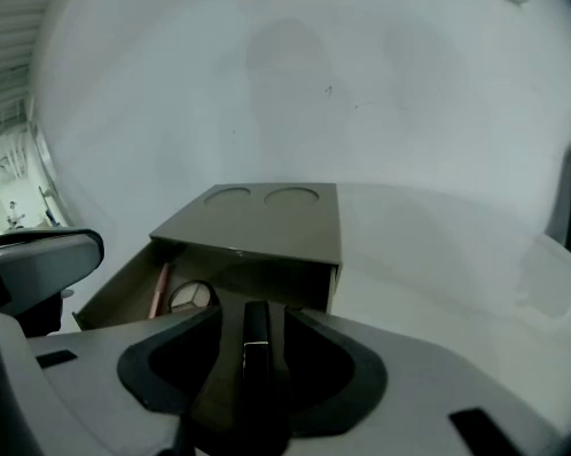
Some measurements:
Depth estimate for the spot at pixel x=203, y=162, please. Around 0.462 meters.
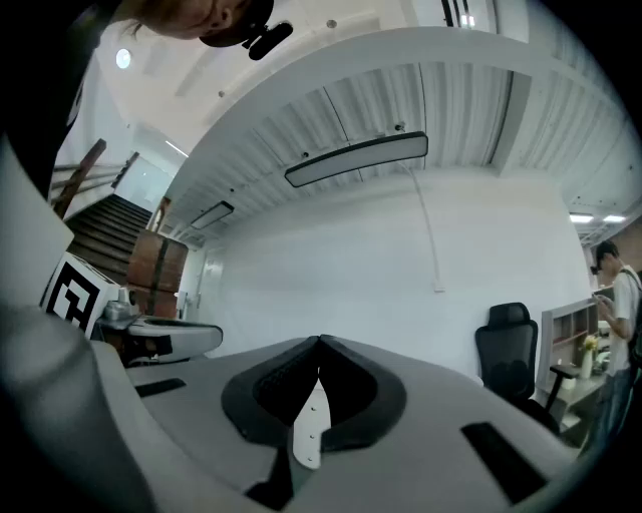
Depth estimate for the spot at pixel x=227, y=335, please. Around 1.874 meters.
